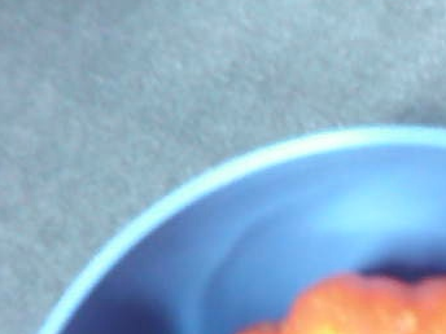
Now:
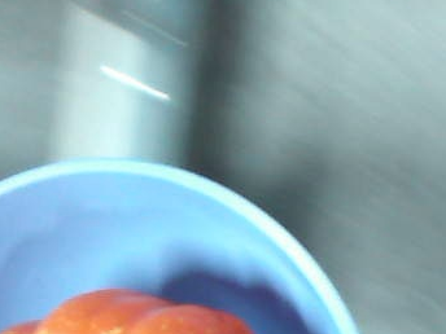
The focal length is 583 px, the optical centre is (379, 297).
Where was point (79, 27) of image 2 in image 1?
out of view
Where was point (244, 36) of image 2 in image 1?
out of view
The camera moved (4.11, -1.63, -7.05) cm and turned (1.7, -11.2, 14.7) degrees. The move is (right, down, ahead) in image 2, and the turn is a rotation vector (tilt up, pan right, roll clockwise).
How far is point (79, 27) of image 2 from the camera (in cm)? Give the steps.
Same point in image 1: out of view, so can't triangulate
Depth by eye ≈ 25.4 cm
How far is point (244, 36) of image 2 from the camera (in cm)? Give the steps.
Same point in image 1: out of view, so can't triangulate
Depth by eye ≈ 23.8 cm
